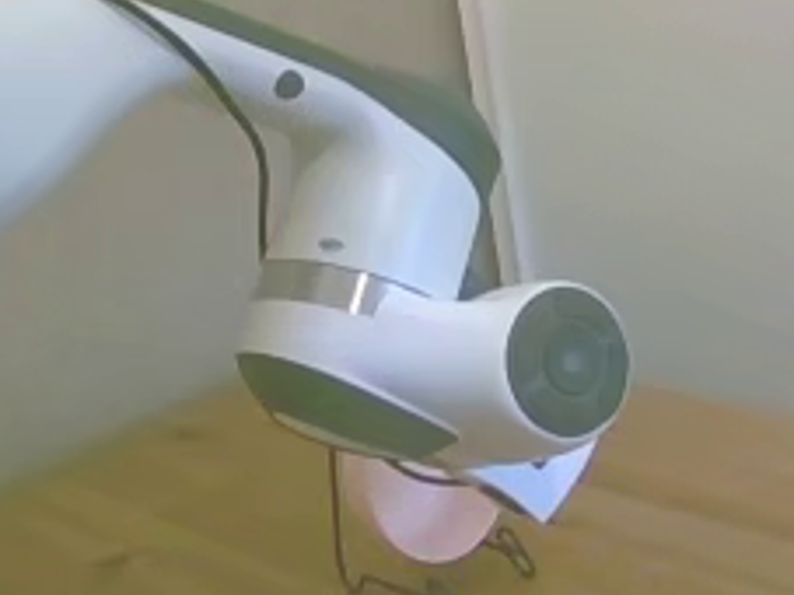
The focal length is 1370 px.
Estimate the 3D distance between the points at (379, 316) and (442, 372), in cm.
3.8
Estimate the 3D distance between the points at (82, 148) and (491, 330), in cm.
19.2
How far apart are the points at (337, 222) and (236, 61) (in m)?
0.09
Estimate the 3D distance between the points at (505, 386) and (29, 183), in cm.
21.8
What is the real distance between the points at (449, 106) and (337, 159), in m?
0.06
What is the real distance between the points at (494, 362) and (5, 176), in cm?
22.1
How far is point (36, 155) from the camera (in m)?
0.50
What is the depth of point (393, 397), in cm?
62.0
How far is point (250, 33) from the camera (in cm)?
59.2
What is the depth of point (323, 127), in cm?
64.2
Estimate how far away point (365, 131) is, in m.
0.64
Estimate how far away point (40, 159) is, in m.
0.50
